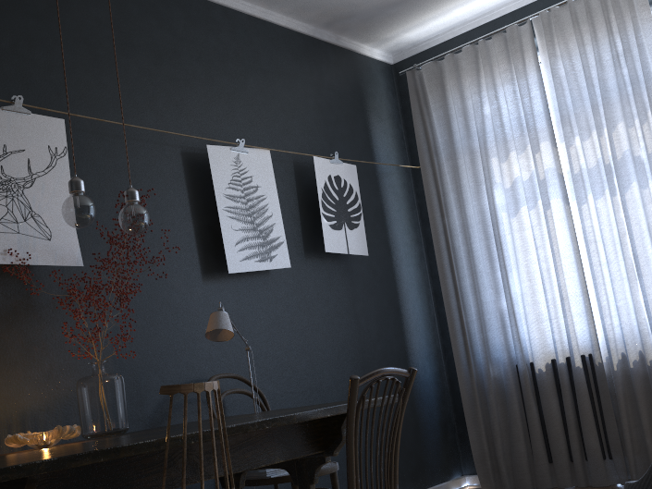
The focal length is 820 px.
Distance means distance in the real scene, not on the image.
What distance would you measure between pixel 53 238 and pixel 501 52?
3066 millimetres

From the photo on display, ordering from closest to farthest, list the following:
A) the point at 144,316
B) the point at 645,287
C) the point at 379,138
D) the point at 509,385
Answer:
the point at 144,316, the point at 645,287, the point at 509,385, the point at 379,138

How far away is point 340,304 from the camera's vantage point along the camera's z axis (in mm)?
4787

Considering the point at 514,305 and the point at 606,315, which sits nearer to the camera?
the point at 606,315

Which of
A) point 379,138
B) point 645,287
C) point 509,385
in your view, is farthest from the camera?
point 379,138

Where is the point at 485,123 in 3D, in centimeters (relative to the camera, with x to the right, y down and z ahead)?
(101, -76, 519)

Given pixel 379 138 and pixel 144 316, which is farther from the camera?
pixel 379 138

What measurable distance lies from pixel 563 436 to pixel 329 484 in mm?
1430

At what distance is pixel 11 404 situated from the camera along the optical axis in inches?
123

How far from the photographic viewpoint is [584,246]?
15.5 feet

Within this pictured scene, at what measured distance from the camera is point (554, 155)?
485cm

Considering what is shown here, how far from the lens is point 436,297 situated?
218 inches

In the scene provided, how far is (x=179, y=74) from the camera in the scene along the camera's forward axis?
13.8 feet

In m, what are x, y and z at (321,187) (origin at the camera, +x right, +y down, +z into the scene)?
(-0.03, -0.33, 4.72)

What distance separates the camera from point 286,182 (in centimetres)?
466

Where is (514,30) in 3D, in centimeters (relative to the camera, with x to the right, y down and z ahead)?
(115, -130, 502)

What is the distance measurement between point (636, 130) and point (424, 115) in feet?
4.61

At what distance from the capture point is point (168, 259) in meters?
3.87

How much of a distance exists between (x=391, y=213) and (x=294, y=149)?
3.11 feet

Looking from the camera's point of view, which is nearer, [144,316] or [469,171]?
[144,316]

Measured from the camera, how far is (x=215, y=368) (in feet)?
12.9

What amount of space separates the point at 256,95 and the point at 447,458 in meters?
2.59

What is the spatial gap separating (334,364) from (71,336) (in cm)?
185
